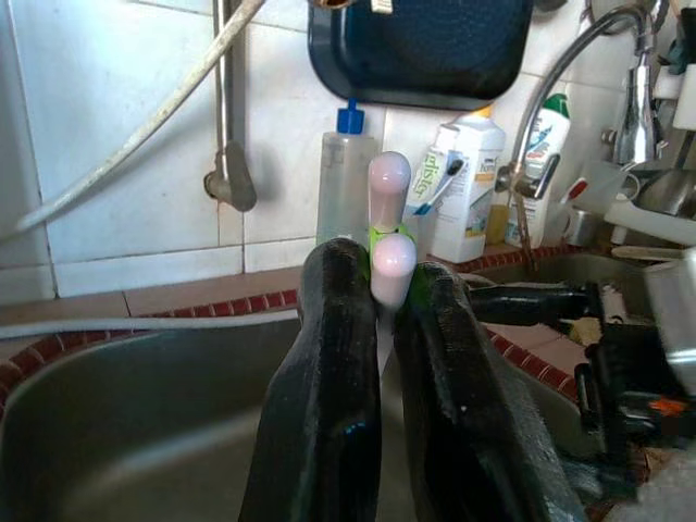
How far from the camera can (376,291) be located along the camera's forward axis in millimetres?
86

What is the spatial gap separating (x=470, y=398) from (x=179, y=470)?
1.520 feet

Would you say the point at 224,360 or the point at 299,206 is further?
the point at 299,206

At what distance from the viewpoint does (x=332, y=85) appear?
0.511 metres

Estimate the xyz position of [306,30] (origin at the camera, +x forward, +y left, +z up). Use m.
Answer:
(0.493, 0.053, 0.260)

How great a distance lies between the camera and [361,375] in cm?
6.3

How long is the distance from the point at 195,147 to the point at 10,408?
0.917ft

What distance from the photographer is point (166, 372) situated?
41.8 centimetres

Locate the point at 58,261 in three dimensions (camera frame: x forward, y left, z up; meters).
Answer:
(0.419, 0.284, -0.001)

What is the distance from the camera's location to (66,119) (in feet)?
1.275

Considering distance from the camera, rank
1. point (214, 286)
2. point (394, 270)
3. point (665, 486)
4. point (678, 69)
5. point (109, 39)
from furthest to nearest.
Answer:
point (678, 69)
point (214, 286)
point (109, 39)
point (665, 486)
point (394, 270)

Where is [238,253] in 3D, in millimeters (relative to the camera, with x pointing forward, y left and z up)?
(525, 136, 8)

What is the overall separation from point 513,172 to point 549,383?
41.5 cm

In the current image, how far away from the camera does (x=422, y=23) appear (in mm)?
479

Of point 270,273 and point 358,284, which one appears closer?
point 358,284

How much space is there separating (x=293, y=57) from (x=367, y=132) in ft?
0.441

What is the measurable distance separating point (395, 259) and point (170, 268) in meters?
0.456

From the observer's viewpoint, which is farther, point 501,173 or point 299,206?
point 501,173

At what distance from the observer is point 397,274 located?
0.262 ft

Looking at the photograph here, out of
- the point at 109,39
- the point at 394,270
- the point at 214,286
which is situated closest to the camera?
the point at 394,270

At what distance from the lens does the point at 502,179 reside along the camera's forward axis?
726 millimetres

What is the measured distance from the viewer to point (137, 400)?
0.410 metres

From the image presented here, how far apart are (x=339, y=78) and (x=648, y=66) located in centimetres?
37.1
